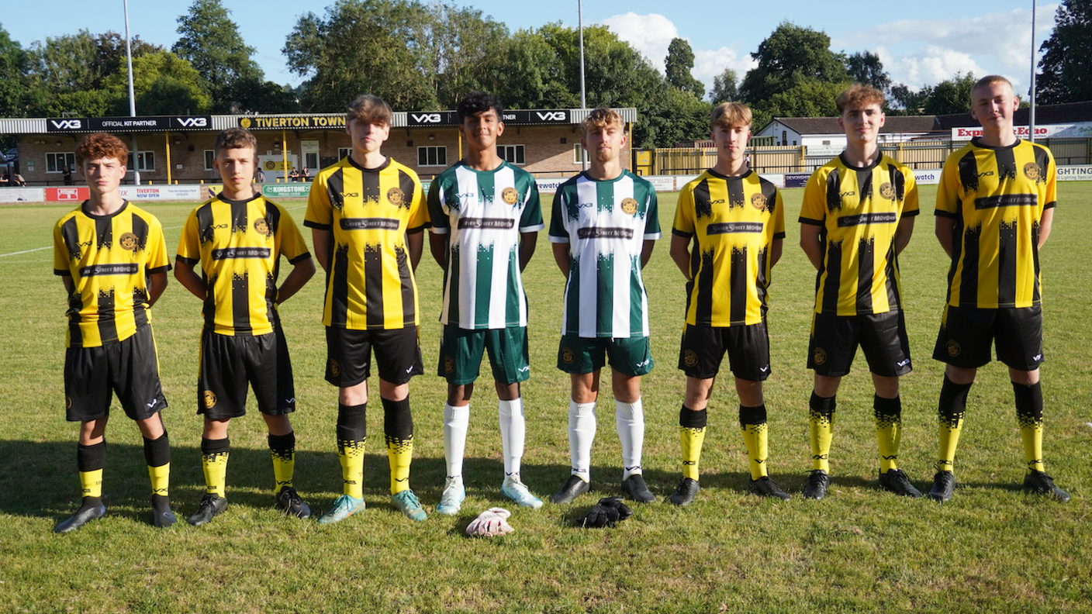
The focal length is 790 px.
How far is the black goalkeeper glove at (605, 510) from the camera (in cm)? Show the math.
Edge pixels: (582, 526), (622, 498)
True span ≈ 24.0 cm
Span in pixels = sqrt((622 - 582)^2 + (526 - 498)^2) = 49 px
Depth = focal length * true span / span in pixels = 790 * 24.0 / 49 = 386.9 cm
